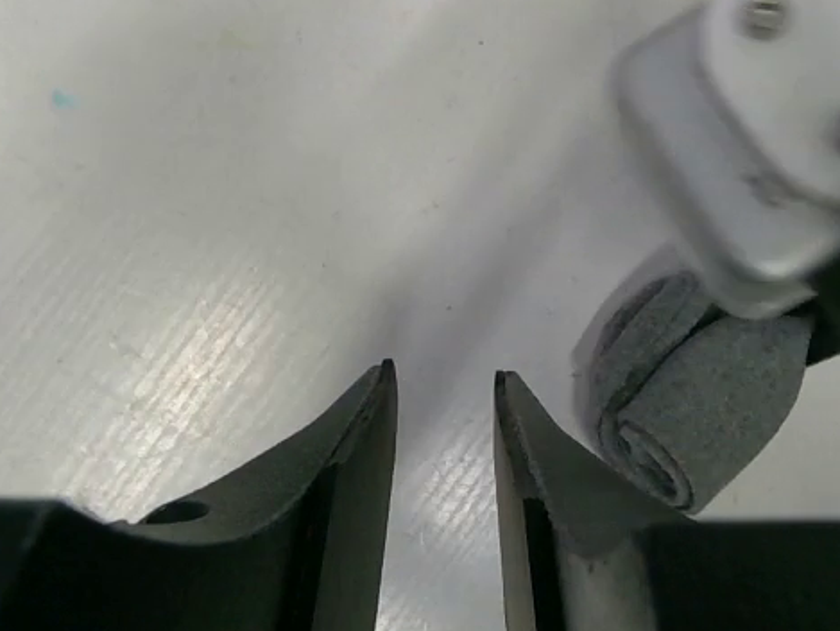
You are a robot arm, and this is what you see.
How far forward, along the gripper's axis, is the plain grey fabric sock seen at (692,404) from the tips of the jaws? In centimetres, please.
3.2 centimeters
Left or right: where is the plain grey fabric sock seen at (692,404) relative to the jaws?
right
